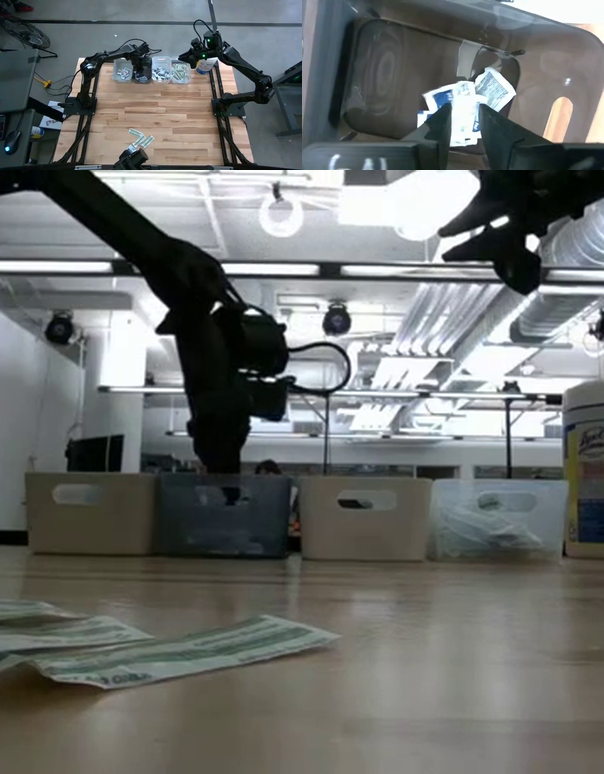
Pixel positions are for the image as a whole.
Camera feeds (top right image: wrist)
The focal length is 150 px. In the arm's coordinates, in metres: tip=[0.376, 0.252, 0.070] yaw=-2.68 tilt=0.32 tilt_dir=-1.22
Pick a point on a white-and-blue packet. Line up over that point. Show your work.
White-and-blue packet: pixel (462, 127)
Where the gripper would land: (463, 104)
Offset right in the picture ≈ 0.000 m
Offset up in the picture ≈ -0.023 m
Picture right, in the arm's axes = (cos(yaw), sin(yaw)) = (cos(-2.68), sin(-2.68)) = (-0.895, -0.445)
Picture up, in the arm's axes = (-sin(yaw), cos(yaw)) = (0.445, -0.895)
Move = offset right × picture right + offset up × picture up = 0.000 × (-0.895, -0.445) + (-0.023) × (0.445, -0.895) = (-0.010, 0.021) m
New position = tip + move = (0.376, 0.252) + (-0.010, 0.021) = (0.366, 0.273) m
Length of the move = √((-0.010)² + 0.021²) = 0.023 m
Lined up already (within 0.02 m)? 0.023 ≥ 0.02, so no
